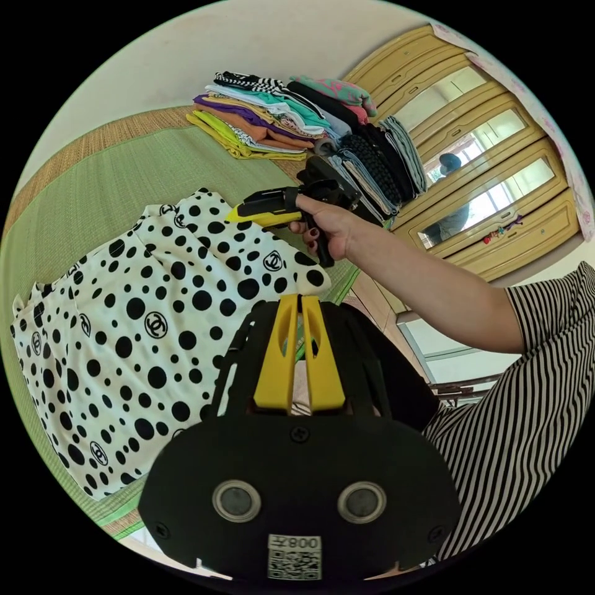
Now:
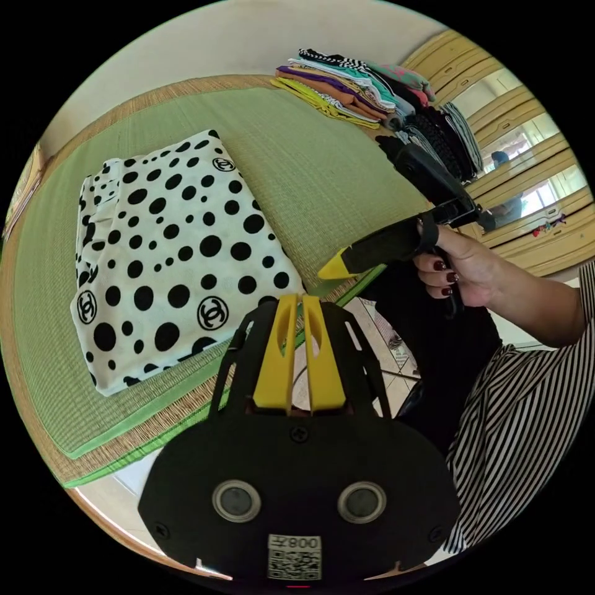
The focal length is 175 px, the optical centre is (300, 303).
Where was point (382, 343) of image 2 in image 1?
hidden
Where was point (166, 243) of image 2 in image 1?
[72, 394]
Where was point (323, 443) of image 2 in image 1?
on the gripper
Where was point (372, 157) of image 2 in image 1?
hidden
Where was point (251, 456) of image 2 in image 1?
on the gripper
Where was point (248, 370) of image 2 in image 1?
on the gripper
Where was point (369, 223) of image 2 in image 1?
hidden
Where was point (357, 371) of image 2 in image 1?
on the gripper
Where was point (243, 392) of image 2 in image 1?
on the gripper
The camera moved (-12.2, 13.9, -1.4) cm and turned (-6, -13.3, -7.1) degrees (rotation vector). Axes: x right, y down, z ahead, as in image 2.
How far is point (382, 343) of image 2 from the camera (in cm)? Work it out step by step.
Match in image 1: hidden, so can't triangulate
Estimated depth ≈ 96.4 cm
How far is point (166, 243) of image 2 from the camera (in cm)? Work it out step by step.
Match in image 1: (72, 394)
Lens distortion: too large to triangulate
Estimated depth ≈ 16.1 cm
